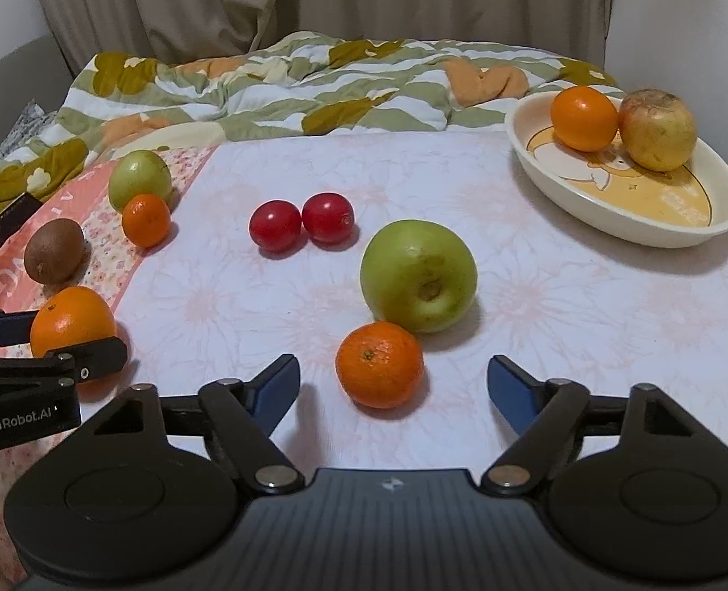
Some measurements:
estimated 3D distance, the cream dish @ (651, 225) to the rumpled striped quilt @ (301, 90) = 869 millimetres
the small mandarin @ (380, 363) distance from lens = 147 millimetres
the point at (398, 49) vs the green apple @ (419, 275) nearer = the green apple @ (419, 275)
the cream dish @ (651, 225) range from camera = 171 millimetres
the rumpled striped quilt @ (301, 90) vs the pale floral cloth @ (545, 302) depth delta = 657 millimetres
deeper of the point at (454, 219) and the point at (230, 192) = the point at (230, 192)
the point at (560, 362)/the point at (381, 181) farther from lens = the point at (381, 181)
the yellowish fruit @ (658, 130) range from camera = 211 millimetres
